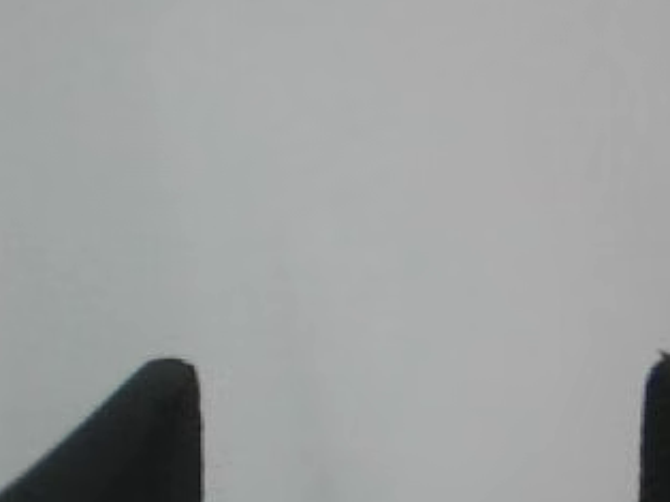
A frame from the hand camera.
viewer distance to the surface at <282, 52>: 44.0 cm.
the surface at <393, 189> observed depth: 39.8 cm.
the surface at <534, 154> to the surface at <137, 204> dist: 15.3 cm.
range to the surface at <122, 182>: 41.2 cm.
